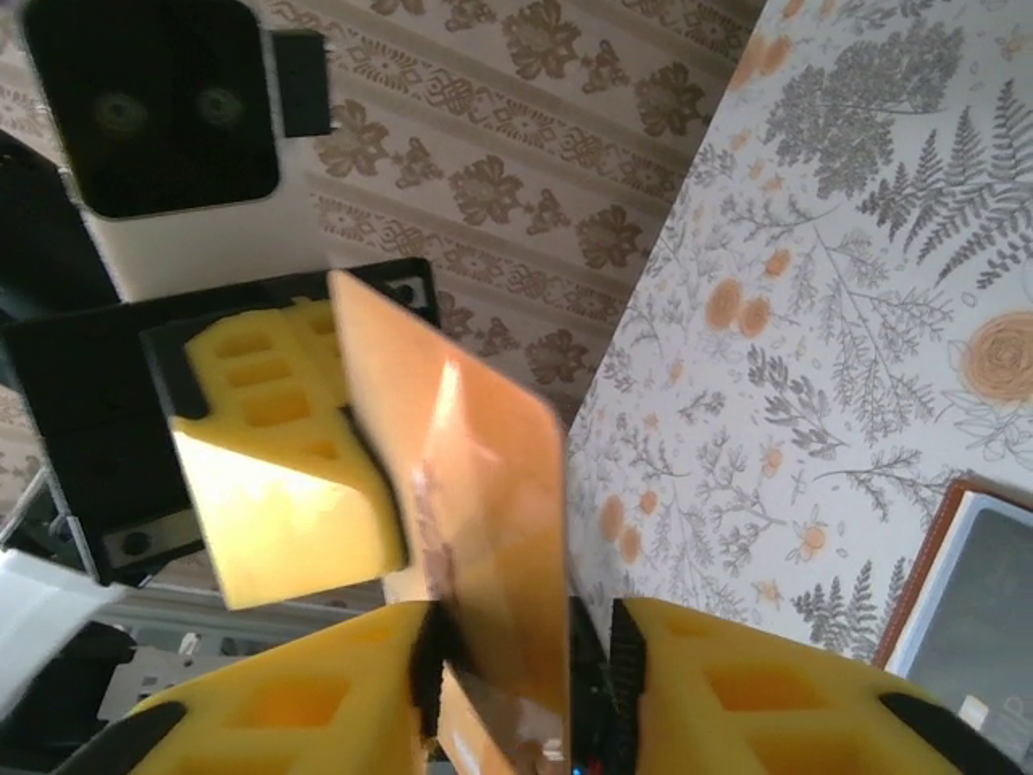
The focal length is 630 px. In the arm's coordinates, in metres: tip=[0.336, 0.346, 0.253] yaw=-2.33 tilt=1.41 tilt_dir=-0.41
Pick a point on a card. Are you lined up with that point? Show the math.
Card: at (468, 517)
Where the gripper would land if lowered straight down: (529, 627)
Gap right in the image ~ 0.027 m (measured in the arm's xy plane; from this camera angle, the point appears left of the landing spot)
Gap up in the image ~ -0.001 m
Image right, in the arm's axes = (cos(yaw), sin(yaw)) = (cos(-2.33), sin(-2.33)) = (-0.688, -0.725)
Image up, in the arm's axes = (-sin(yaw), cos(yaw)) = (0.725, -0.688)
Move = gap right * image right + gap up * image up = 0.027 * (-0.688, -0.725) + (-0.001) * (0.725, -0.688) = (-0.019, -0.019) m
Goal = tip + move = (0.336, 0.346) + (-0.019, -0.019) = (0.317, 0.327) m
Length of the move = sqrt((-0.019)**2 + (-0.019)**2) = 0.027 m
Lined up (within 0.02 m)? 0.027 >= 0.02, so no
